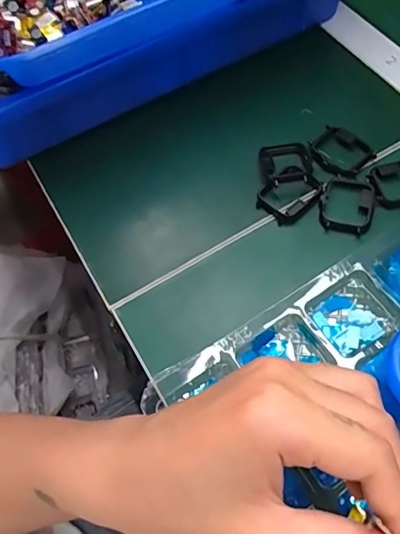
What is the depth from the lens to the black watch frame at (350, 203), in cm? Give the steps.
Edges: (319, 200), (374, 211)
Actual size across the line of sight: about 4.1 cm
Apparent size = sqrt((374 - 319)^2 + (211 - 200)^2) = 56 px
Focal length: about 480 px
Distance from the camera = focal length * actual size / apparent size = 480 * 4.1 / 56 = 35.1 cm
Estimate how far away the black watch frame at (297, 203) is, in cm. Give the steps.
Edges: (307, 172), (269, 214)
Actual size across the line of sight: about 4.1 cm
Apparent size = sqrt((307 - 269)^2 + (214 - 172)^2) = 57 px
Distance from the camera = focal length * actual size / apparent size = 480 * 4.1 / 57 = 34.5 cm
